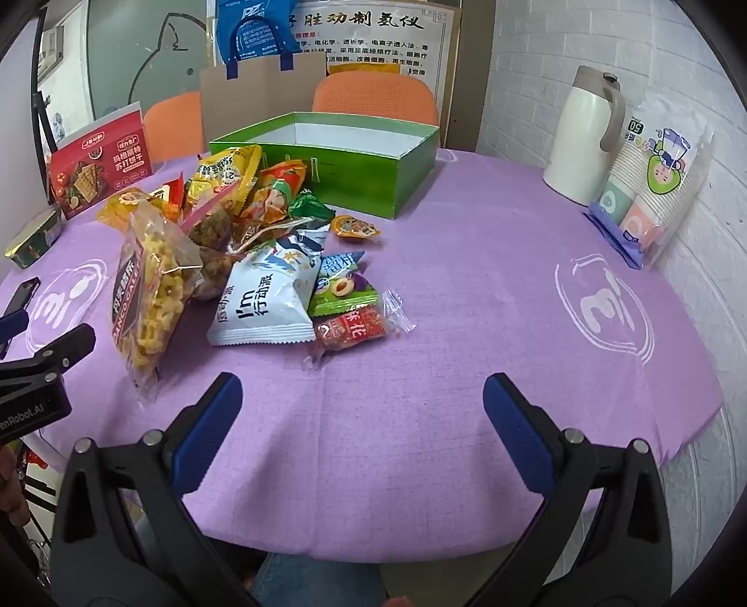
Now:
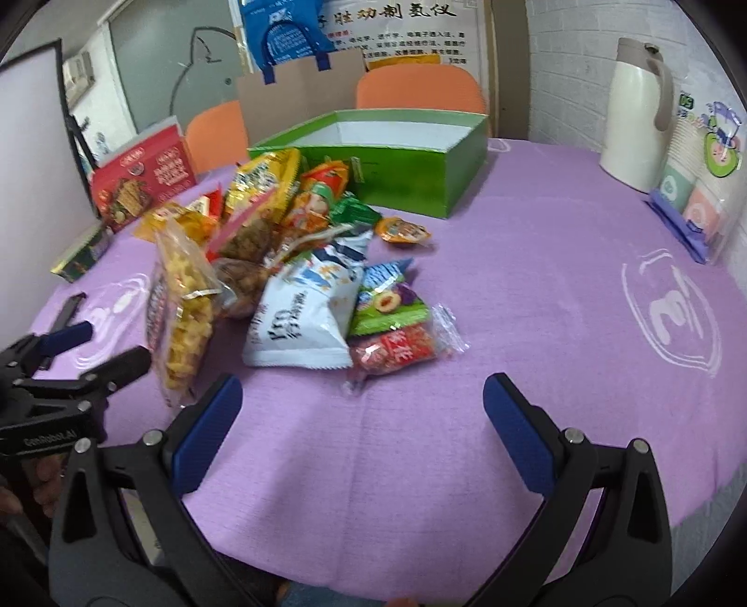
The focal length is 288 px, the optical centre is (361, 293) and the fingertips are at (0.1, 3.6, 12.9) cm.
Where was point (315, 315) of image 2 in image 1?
[282, 294]
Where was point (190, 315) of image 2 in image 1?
[166, 291]
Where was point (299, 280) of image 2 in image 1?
[264, 264]
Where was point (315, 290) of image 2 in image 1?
[281, 273]
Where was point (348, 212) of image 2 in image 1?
[306, 208]
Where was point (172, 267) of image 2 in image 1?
[147, 246]
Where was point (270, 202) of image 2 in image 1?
[233, 194]
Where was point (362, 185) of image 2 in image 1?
[318, 184]
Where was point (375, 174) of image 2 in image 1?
[331, 175]
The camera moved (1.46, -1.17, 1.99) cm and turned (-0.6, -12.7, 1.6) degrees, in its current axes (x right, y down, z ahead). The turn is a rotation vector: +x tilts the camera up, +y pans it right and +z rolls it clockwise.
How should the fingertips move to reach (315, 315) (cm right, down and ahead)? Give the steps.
In image 1: (282, 294)
Lens distortion: small
With the camera's turn undone = (282, 294) rotated by (0.6, 12.7, -1.6) degrees = (348, 292)
Parallax in x = 348 - 315 = 33 px
Pixels from centre = 348 - 361 = -13 px
Depth = (focal length * move right - pixels from centre * move ahead) / parallax = (288 * 1.46 - (-13) * 1.99) / 33 = (420.48 - (-25.87)) / 33 = 446.35 / 33 = 13.5 cm
Right of the camera = (x - centre x) * depth / focal length = (315 - 361) * 13.5 / 288 = -2.2 cm
Down from the camera = (y - centre y) * depth / focal length = (315 - 293) * 13.5 / 288 = 1.0 cm
From the fingertips = (right, down, depth) - fingertips = (-2.2, 1.0, 13.5) - (0.1, 3.6, 12.9) = (-2.3, -2.6, 0.6) cm
Between the fingers? no
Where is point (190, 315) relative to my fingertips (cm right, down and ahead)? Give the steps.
In image 1: (166, 291)
Lens distortion: too large to triangulate
Depth ≈ 13.4 cm
Right of the camera ≈ -9.2 cm
Down from the camera ≈ 1.2 cm
From the fingertips = (right, down, depth) - fingertips = (-9.2, 1.2, 13.4) - (0.1, 3.6, 12.9) = (-9.3, -2.4, 0.5) cm
Between the fingers? no
